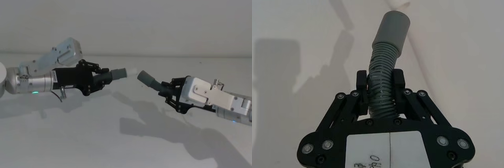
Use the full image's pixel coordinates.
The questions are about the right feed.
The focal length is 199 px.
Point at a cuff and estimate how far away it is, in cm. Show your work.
Pixel: (392, 28)
Opposite edges: (379, 27), (405, 37)
Size in the image = sqrt((405 - 379)^2 + (37 - 27)^2) = 28 px
Physical size: about 2.6 cm
Distance = focal length * physical size / size in the image = 199 * 2.6 / 28 = 18.5 cm
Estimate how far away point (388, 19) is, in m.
0.18
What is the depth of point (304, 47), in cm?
27.0
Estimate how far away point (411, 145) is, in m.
0.10
